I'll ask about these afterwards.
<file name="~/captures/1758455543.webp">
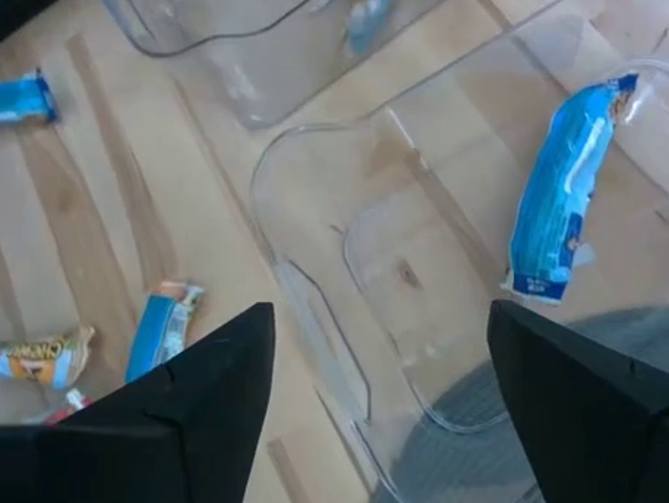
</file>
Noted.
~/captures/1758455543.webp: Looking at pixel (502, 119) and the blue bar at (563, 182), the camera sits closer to the blue bar at (563, 182).
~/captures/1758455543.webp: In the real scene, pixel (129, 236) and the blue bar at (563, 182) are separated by 287 mm, point to point.
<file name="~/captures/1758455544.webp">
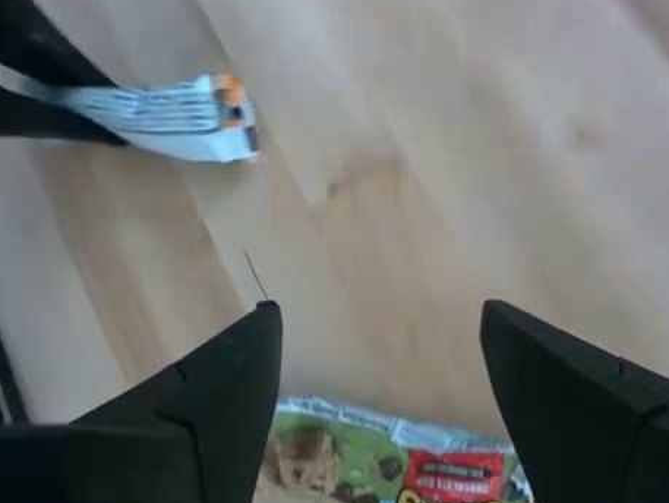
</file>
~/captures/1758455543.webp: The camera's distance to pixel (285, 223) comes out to 319 mm.
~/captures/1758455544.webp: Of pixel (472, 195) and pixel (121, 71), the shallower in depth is pixel (472, 195).
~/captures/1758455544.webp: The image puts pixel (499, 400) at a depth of 97 mm.
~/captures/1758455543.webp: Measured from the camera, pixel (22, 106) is 380 mm away.
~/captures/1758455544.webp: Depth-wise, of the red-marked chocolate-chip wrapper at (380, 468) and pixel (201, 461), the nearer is pixel (201, 461).
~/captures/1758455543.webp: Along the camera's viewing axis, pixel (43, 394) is 340 mm out.
